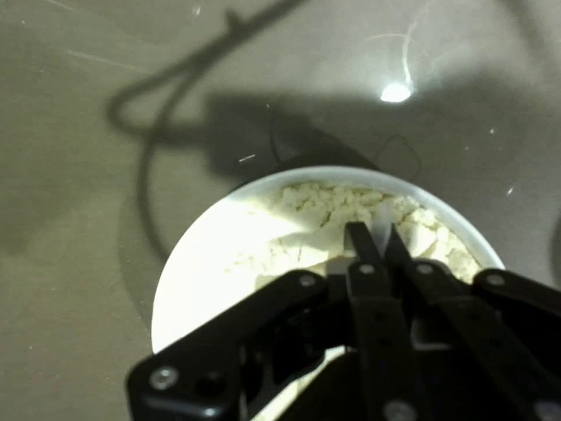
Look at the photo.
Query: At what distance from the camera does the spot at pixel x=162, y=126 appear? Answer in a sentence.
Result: I'd say 0.255m.
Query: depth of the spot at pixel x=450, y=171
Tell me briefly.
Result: Depth: 0.231m.
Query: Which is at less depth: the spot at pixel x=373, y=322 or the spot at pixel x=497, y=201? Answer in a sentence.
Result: The spot at pixel x=373, y=322 is in front.
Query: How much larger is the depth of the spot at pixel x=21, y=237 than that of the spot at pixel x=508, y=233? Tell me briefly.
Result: Estimated 0.053m.
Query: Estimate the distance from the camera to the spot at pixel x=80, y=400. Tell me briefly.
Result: Somewhere near 0.298m.
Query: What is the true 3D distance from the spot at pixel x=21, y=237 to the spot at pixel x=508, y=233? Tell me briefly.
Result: 0.298m or so.
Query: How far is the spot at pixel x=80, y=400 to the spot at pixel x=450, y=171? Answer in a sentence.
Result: I get 0.283m.
